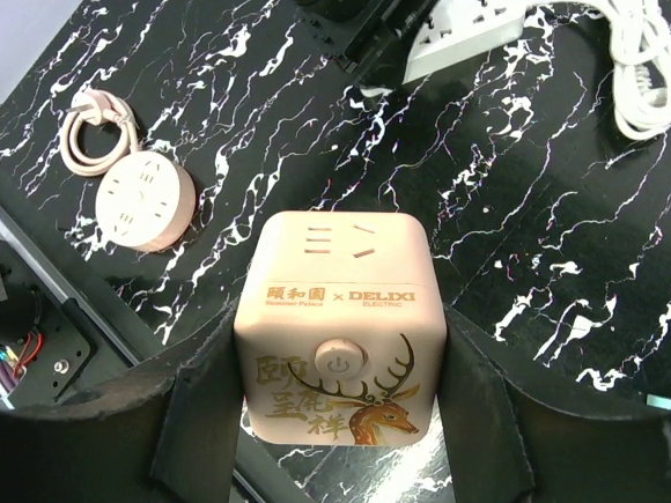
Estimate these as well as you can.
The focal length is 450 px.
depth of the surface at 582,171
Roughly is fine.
37 cm.
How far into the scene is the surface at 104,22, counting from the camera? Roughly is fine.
56 cm.
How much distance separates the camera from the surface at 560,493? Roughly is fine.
6 cm.
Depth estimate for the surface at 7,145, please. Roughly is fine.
57 cm.
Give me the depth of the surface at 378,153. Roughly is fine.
43 cm.
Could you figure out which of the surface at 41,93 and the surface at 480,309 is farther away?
The surface at 41,93.
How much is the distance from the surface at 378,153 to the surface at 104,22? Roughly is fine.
40 cm.
